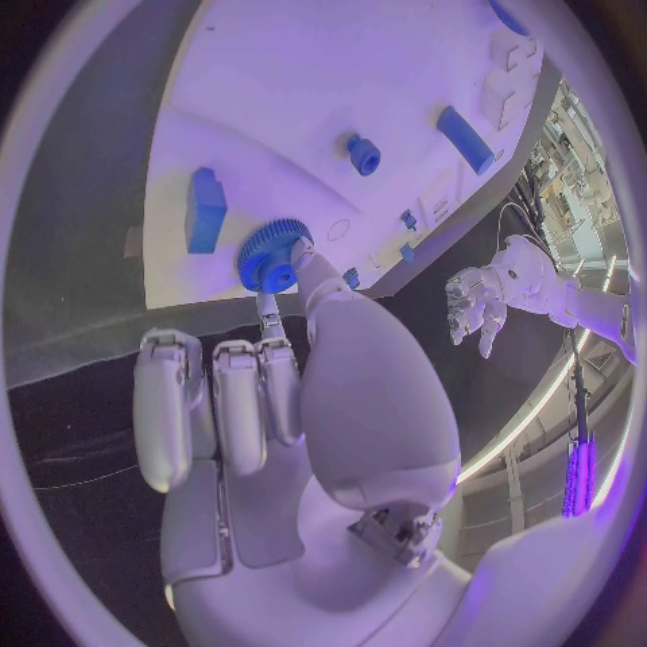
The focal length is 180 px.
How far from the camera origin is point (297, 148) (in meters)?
0.07

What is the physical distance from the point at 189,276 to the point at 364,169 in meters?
0.12

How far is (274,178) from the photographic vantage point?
3.30 inches

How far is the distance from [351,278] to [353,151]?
0.18 metres

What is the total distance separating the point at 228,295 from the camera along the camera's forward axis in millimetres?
151

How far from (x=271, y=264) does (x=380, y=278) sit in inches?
12.83

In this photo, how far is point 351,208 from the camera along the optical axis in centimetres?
13.8

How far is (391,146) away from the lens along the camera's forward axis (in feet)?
0.28

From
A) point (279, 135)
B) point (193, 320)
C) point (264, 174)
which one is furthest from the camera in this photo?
point (193, 320)

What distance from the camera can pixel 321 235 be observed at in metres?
0.15

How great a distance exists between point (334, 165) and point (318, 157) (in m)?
0.01

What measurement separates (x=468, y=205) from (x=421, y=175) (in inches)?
10.29

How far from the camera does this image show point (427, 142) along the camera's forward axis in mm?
90

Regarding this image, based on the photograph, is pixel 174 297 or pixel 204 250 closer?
pixel 204 250

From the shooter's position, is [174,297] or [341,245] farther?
[341,245]

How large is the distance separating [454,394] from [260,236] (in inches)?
49.70

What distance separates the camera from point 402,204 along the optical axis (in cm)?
16.9

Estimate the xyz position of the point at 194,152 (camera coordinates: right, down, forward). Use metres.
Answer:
(-0.050, -0.056, 0.051)

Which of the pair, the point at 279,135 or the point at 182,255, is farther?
the point at 182,255

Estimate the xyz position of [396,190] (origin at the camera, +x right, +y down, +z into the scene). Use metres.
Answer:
(0.073, -0.099, 0.143)

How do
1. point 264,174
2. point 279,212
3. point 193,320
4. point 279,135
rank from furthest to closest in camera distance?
1. point 193,320
2. point 279,212
3. point 264,174
4. point 279,135

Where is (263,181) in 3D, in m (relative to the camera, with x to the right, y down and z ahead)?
(-0.029, -0.059, 0.082)

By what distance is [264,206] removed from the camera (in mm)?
96
